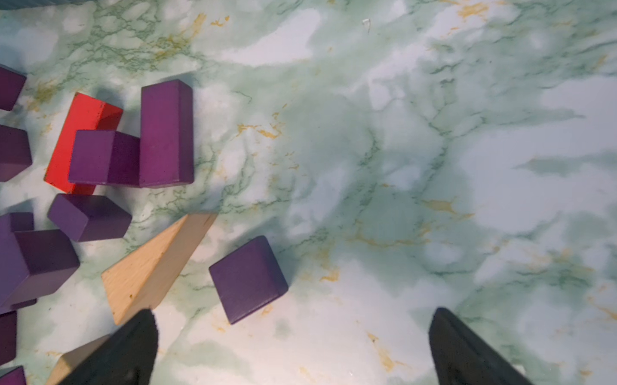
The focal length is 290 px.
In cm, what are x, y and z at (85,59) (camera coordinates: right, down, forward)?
(-16.9, -9.4, 19.6)

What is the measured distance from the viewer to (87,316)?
0.588 ft

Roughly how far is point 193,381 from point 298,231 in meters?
0.096

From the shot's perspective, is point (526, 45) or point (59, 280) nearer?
point (526, 45)

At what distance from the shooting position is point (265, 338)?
158 mm

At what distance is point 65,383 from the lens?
2.74 inches

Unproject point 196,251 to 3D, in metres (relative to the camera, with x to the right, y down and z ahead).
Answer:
(-0.066, 0.032, 0.168)

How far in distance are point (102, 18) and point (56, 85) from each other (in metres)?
0.060

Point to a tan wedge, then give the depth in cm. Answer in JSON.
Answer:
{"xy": [155, 265], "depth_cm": 14.0}

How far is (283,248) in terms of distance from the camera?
0.159 metres

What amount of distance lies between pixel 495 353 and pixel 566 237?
90mm

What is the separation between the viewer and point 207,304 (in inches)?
6.49

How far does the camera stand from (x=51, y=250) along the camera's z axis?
0.171 metres

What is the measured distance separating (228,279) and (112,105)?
0.144 meters

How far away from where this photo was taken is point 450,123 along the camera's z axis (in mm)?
148

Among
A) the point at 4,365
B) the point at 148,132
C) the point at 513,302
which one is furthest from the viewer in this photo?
the point at 4,365

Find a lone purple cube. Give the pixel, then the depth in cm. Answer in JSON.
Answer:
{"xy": [247, 278], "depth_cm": 14.6}

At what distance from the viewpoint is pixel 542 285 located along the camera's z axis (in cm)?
13.9

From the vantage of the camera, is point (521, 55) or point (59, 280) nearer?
point (521, 55)
